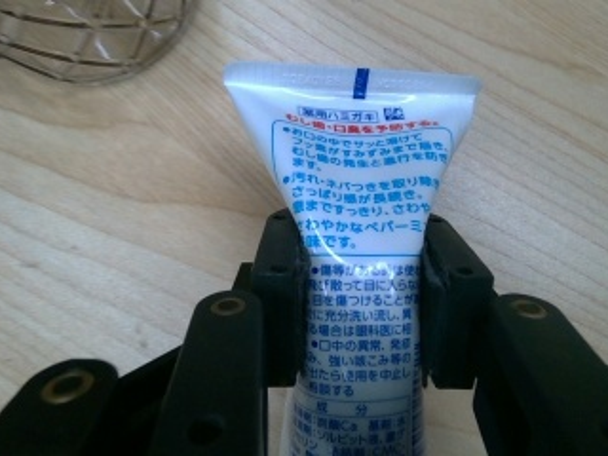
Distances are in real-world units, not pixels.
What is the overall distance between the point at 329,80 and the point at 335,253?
0.038 metres

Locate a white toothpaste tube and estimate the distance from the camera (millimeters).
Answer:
(360, 181), 85 millimeters

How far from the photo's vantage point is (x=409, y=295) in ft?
0.264

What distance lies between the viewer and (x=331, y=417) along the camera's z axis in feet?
0.258

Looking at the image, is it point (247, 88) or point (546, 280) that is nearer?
point (247, 88)

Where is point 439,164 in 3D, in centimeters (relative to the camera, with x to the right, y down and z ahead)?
(2.9, -1.3, 8.6)

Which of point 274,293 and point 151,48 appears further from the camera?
point 151,48

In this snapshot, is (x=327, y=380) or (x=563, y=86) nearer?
(x=327, y=380)

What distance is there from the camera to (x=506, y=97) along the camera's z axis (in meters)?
0.127

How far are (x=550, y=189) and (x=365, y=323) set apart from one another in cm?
8.4

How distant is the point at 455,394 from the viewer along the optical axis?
0.120 meters

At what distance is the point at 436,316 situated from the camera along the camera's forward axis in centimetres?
7.6

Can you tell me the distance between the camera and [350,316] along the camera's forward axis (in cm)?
7.9

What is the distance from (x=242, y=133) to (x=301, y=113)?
44mm

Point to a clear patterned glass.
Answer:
(61, 38)

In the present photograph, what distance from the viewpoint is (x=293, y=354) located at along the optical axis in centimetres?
7.7

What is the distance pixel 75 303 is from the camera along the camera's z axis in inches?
4.94

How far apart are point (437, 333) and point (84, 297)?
0.103 meters

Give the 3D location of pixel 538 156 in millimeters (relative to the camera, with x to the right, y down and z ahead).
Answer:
(73, -22, 125)

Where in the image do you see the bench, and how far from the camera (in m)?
[605, 143], 0.125 m
